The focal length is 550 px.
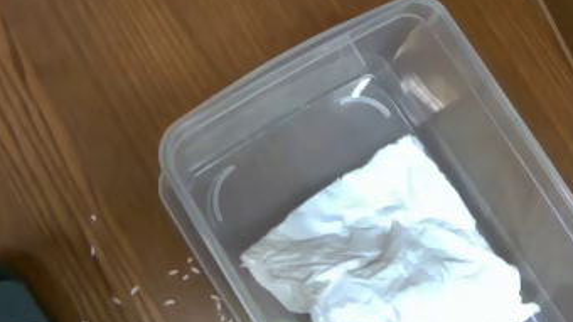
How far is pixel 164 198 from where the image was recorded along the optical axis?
0.36 metres

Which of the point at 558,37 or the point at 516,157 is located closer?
the point at 516,157

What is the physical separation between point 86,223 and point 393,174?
206 millimetres

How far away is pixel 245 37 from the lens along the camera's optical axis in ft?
1.33

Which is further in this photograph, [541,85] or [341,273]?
[541,85]

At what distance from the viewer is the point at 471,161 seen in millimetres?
375

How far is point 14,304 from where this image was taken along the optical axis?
13.10 inches

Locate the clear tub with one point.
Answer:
(186, 145)

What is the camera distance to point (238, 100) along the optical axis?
287 mm

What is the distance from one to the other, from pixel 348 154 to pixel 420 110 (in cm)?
6.3

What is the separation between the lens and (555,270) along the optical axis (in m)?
0.36

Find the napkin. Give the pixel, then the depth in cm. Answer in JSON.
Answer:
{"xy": [396, 277], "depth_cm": 33.0}

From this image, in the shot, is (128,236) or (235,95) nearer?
(235,95)

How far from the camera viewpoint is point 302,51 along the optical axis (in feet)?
0.98

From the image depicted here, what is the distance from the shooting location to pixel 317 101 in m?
0.39

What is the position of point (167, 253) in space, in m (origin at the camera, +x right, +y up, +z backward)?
(-0.077, -0.060, -0.362)

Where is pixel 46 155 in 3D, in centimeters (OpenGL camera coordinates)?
(-15.4, 0.3, -36.3)

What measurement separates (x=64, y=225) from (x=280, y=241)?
139mm

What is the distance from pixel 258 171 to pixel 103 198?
0.335ft
